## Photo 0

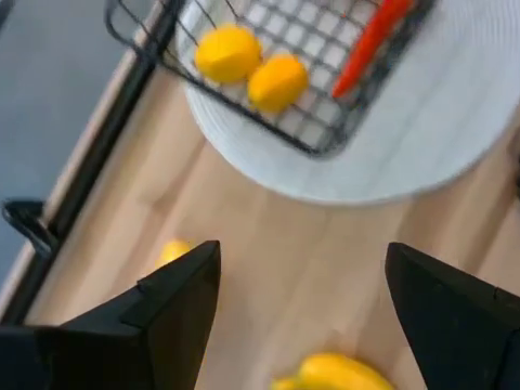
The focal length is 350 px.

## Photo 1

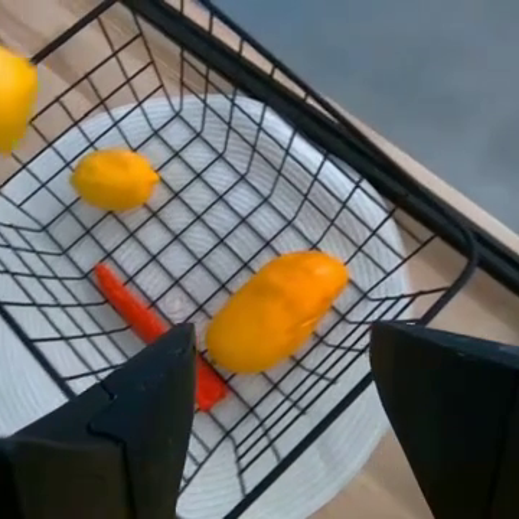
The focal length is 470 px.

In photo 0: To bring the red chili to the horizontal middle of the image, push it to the left.
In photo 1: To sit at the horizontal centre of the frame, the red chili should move right.
